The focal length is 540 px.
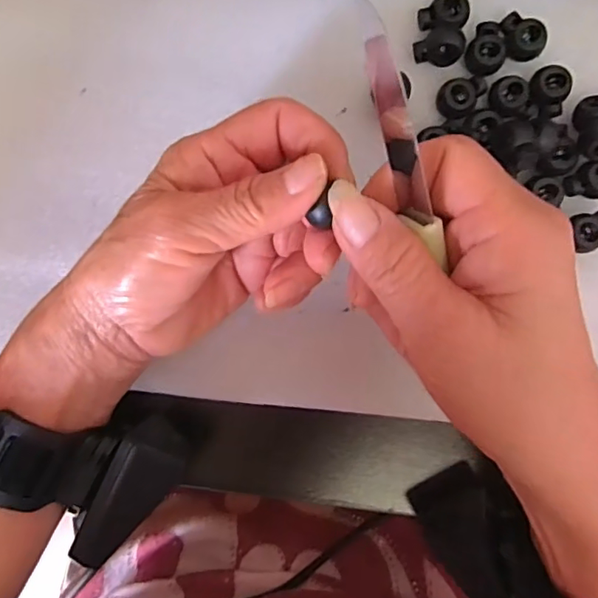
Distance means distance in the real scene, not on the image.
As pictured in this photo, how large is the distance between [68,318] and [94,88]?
147 mm

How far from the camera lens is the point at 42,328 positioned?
0.223m

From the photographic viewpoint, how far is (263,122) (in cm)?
21.7

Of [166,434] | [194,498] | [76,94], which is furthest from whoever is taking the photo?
[194,498]

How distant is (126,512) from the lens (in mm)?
259

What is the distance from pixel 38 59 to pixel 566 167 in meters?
0.292

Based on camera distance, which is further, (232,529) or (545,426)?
(232,529)

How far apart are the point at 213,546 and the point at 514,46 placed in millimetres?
367

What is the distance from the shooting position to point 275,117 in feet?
0.708

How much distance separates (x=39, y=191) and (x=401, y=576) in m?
0.355

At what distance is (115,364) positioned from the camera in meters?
0.237

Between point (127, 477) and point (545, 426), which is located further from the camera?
point (127, 477)

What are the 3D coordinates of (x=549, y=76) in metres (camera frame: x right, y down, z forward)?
(0.122, -0.109, 0.273)

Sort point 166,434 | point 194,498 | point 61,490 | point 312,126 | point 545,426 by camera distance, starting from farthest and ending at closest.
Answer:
point 194,498
point 166,434
point 61,490
point 312,126
point 545,426

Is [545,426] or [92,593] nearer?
[545,426]

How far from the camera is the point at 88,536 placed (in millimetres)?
256

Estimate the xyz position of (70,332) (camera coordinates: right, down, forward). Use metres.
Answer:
(-0.097, 0.014, 0.222)

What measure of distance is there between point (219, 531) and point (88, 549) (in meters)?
0.148

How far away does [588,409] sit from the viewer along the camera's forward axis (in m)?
0.186

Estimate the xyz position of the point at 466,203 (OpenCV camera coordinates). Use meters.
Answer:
(0.057, -0.033, 0.189)

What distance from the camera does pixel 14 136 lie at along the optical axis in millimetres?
303

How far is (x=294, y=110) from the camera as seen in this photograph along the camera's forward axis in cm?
21.3

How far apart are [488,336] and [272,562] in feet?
0.857
